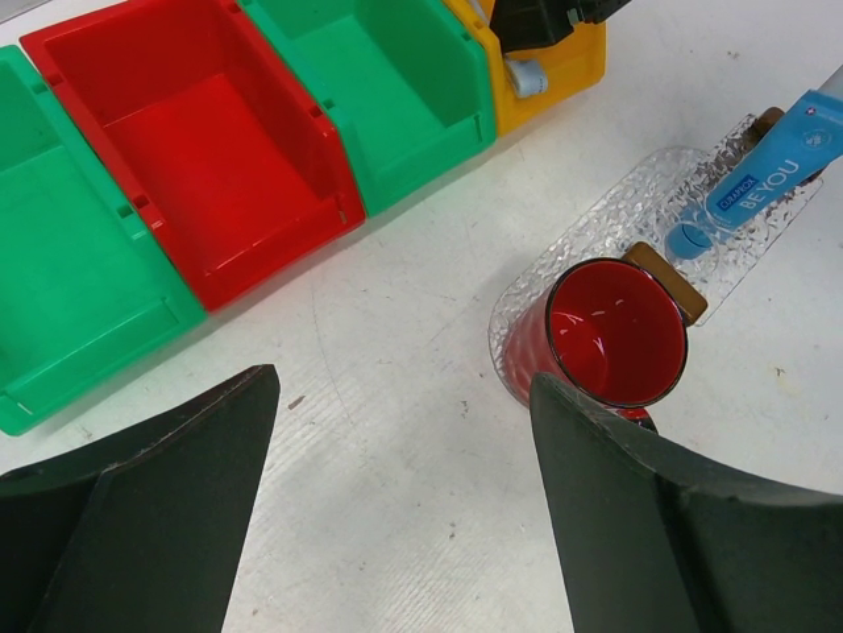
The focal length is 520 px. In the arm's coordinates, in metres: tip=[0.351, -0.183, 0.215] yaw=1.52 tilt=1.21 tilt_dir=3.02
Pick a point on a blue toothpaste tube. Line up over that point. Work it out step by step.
Blue toothpaste tube: pixel (804, 144)
Where the gripper would land: (359, 444)
Gap right in the image ≈ 0.232 m
Gap up in the image ≈ 0.158 m
Image right, in the arm's axes = (cos(yaw), sin(yaw)) = (cos(1.52), sin(1.52)) = (0.051, 0.999)
Image up, in the arm's axes = (-sin(yaw), cos(yaw)) = (-0.999, 0.051)
Move = gap right * image right + gap up * image up = 0.232 * (0.051, 0.999) + 0.158 * (-0.999, 0.051) = (-0.146, 0.240) m
Goal = tip + move = (0.351, -0.183) + (-0.146, 0.240) = (0.205, 0.057) m
Length of the move = sqrt((-0.146)^2 + 0.240^2) = 0.281 m
Lined up before the move (within 0.02 m)? 0.281 >= 0.02, so no
